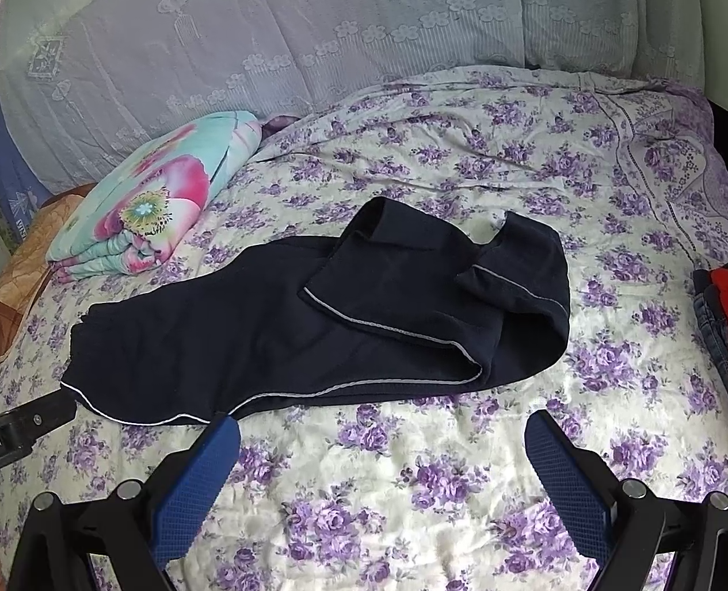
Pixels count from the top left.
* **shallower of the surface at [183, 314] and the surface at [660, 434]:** the surface at [660, 434]
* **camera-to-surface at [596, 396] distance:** 24.5cm
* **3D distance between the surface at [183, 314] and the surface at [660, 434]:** 51.8cm
